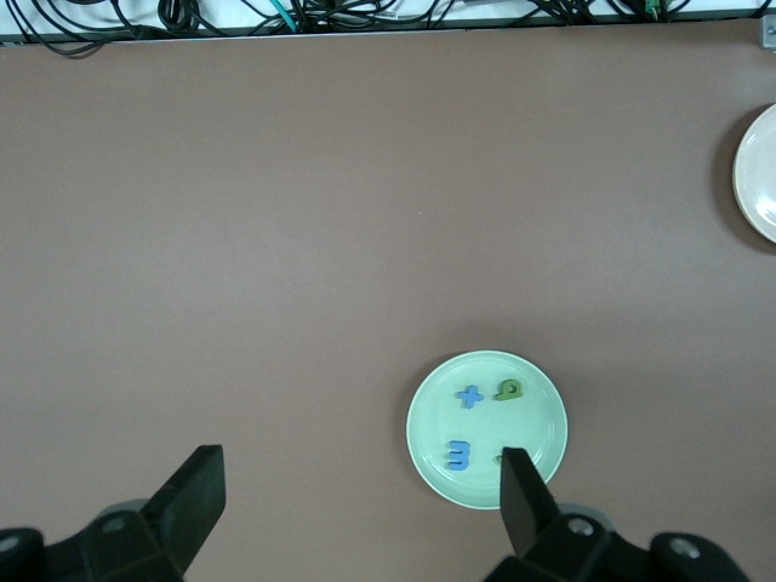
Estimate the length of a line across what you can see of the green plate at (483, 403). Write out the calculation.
Real span ≈ 20.0 cm
Edge pixels: (416, 465), (555, 388)
Span in pixels = √((555 - 416)² + (465 - 388)²) = 159 px
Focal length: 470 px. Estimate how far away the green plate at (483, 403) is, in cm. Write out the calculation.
Depth = focal length × real span / span in pixels = 470 × 20.0 / 159 = 59.1 cm
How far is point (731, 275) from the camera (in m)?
0.61
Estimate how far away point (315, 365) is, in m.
0.62
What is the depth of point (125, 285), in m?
0.62
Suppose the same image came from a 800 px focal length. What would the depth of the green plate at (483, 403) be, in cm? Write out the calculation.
Depth = focal length × real span / span in pixels = 800 × 20.0 / 159 = 100.6 cm
